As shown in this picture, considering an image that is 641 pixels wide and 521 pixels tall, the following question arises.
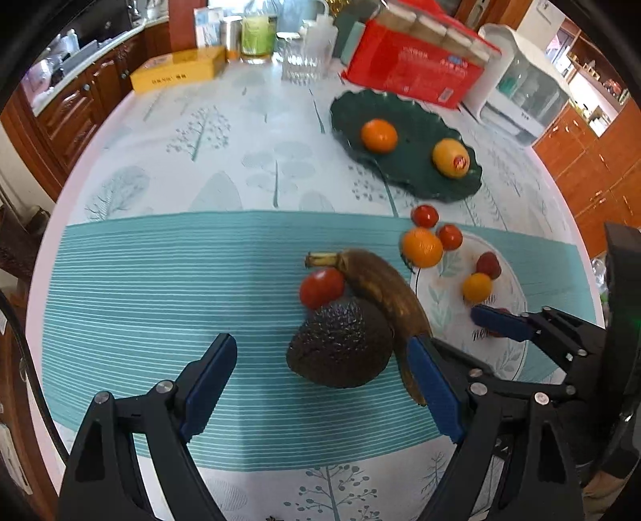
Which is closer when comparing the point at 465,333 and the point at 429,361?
the point at 429,361

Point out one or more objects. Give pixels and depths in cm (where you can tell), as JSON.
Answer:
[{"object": "brown overripe banana", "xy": [384, 296], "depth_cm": 18.5}, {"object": "white appliance", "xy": [521, 88]}, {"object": "yellow box", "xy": [176, 74]}, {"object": "red tomato", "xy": [321, 287], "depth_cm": 18.2}, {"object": "red box", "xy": [412, 67]}, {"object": "dark avocado", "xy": [341, 348], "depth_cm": 14.4}]

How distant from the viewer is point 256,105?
29.9cm

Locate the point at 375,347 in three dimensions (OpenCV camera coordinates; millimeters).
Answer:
(36, 48, 149)

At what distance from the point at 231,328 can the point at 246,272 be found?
0.049m

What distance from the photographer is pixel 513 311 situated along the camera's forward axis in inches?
9.53

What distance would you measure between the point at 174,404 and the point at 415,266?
0.218 m

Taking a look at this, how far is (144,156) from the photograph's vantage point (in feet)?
0.767

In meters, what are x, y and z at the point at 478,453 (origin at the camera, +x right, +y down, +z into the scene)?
(0.042, 0.048, 0.041)

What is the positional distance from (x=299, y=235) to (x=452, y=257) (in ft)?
0.566

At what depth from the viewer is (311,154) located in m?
0.271

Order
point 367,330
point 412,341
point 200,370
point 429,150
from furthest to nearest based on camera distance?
point 429,150
point 367,330
point 412,341
point 200,370

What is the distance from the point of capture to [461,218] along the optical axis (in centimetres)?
27.9

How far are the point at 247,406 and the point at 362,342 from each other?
0.103m

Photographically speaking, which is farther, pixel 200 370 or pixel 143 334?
pixel 143 334

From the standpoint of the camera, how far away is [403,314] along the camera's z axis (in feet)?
0.591

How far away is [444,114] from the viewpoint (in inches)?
16.06

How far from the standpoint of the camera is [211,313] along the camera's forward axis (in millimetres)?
185
